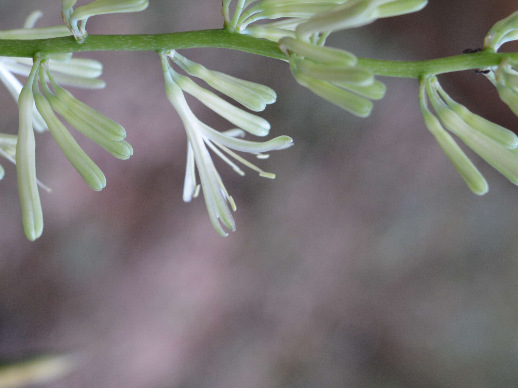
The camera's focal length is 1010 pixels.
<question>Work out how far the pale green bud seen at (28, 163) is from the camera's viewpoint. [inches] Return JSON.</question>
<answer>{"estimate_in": 4.7}</answer>
